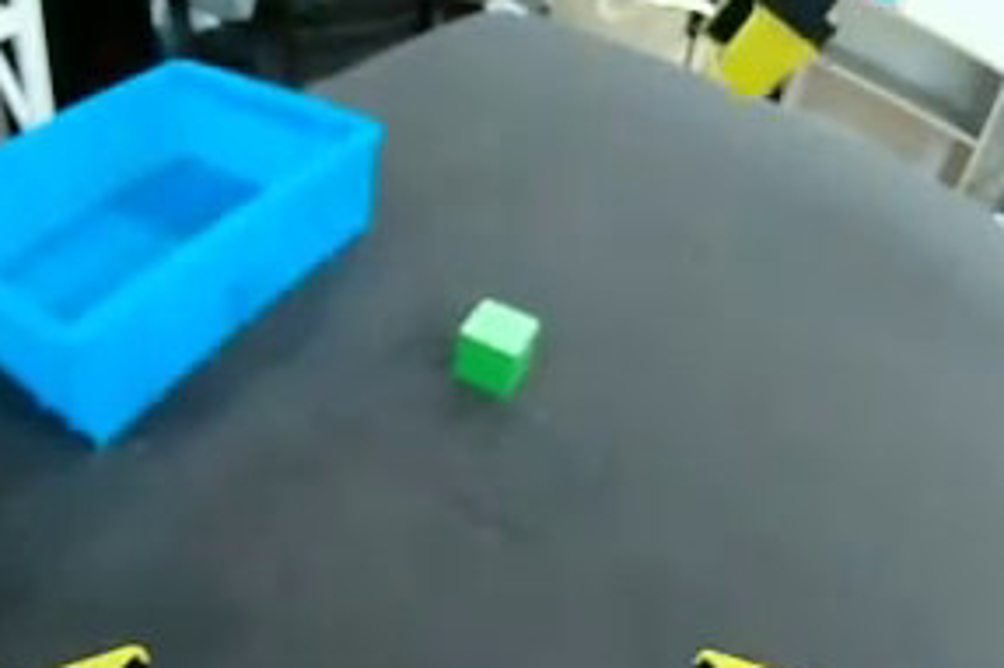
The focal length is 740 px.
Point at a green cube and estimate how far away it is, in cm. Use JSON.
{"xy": [495, 358], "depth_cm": 34.8}
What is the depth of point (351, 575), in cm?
28.4
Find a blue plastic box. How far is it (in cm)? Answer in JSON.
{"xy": [103, 250], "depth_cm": 40.1}
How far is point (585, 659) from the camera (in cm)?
26.8
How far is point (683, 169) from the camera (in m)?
0.568
